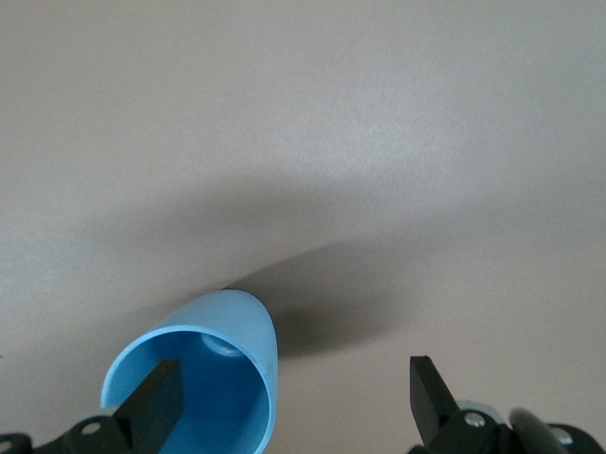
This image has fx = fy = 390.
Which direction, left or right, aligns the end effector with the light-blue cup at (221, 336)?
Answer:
It's left for the light-blue cup at (221, 336).
